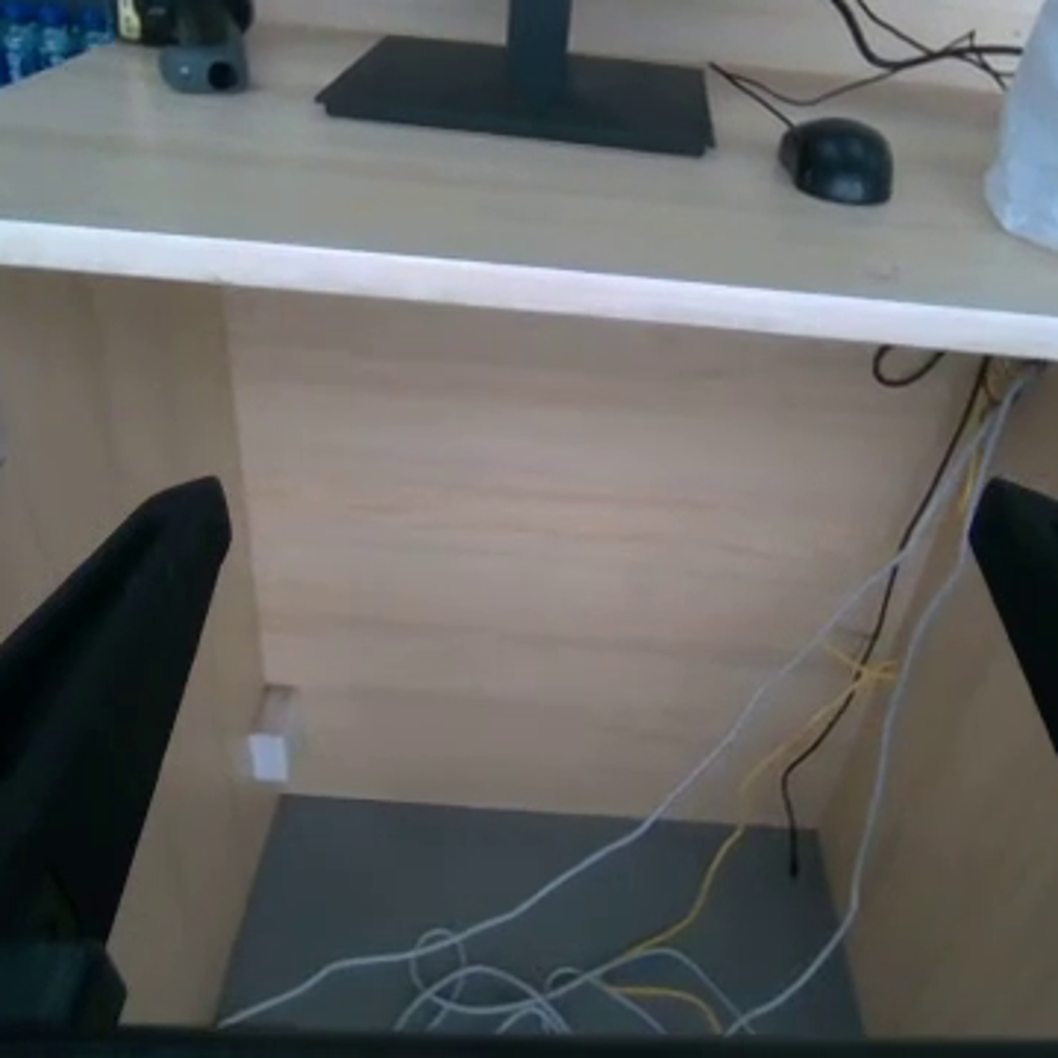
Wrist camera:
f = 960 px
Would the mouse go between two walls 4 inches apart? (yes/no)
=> yes
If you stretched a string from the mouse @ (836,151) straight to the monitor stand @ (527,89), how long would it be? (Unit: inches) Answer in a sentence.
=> From the mouse @ (836,151) to the monitor stand @ (527,89) it is 7.6 inches.
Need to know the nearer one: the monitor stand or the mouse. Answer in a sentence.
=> Depth-wise, of the monitor stand and the mouse, the nearer is the mouse.
